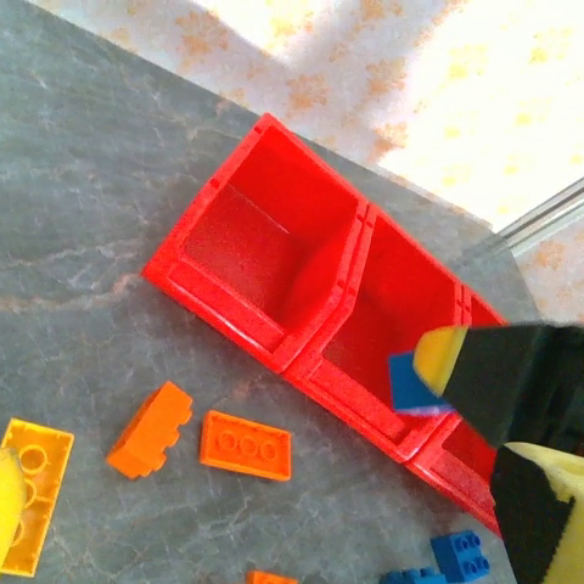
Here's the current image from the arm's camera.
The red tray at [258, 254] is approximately 12.0 cm in width.
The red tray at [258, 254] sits 42.5 cm from the camera.
